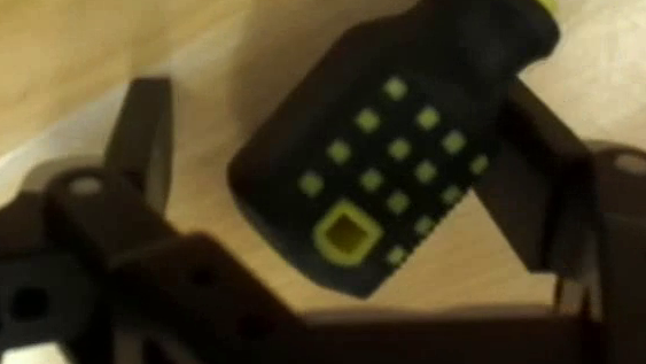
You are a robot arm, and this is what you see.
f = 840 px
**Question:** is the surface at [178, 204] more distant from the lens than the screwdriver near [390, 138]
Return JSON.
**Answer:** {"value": true}

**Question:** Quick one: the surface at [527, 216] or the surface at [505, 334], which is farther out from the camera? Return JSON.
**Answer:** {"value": "surface at [527, 216]"}

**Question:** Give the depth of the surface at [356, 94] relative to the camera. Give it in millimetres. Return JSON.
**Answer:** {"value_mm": 152}

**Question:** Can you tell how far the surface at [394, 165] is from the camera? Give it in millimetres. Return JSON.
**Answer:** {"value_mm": 154}

